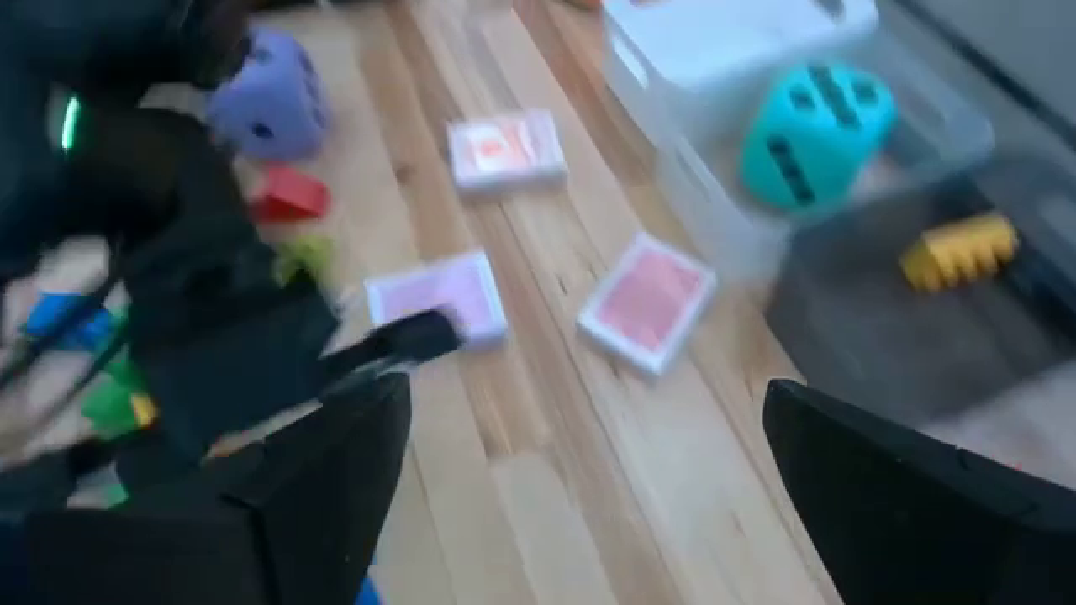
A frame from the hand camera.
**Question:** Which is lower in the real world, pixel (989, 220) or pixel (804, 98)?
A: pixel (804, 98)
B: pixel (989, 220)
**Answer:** B

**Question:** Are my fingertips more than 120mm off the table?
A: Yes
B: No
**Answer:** A

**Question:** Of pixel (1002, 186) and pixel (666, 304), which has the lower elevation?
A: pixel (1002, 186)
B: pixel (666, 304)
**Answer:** B

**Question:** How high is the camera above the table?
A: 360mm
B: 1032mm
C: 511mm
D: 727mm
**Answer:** A

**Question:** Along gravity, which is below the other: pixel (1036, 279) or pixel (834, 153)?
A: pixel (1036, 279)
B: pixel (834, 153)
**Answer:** A

